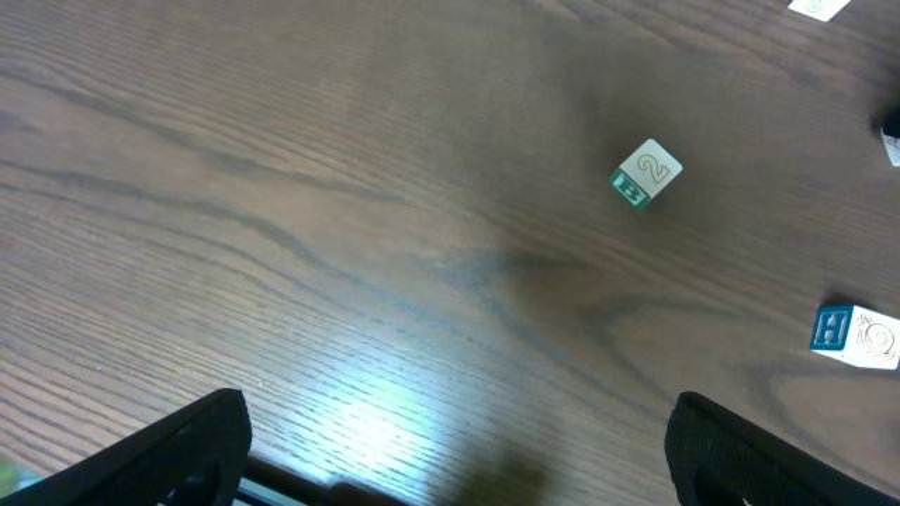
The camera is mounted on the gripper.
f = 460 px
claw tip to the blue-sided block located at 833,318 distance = 0.310 metres
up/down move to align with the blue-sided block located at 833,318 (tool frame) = 0.091 metres down
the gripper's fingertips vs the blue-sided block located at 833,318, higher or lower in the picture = lower
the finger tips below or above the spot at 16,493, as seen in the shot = above
